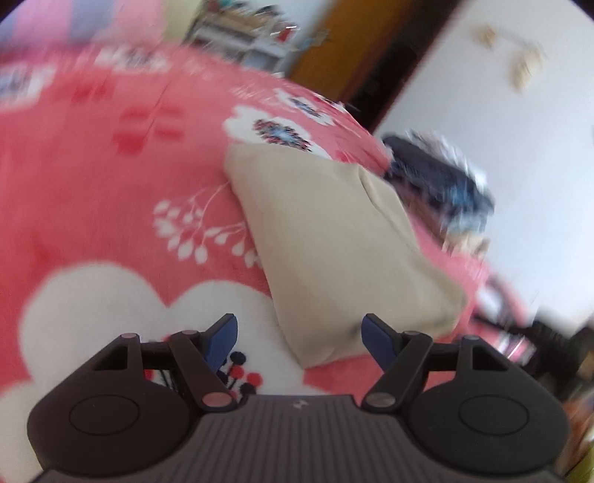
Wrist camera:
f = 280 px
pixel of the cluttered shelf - (241, 41)
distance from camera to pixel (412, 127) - 1.792 m
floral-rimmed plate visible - no
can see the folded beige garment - yes
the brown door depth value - 1.943 m
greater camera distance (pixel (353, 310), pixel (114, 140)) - pixel (114, 140)
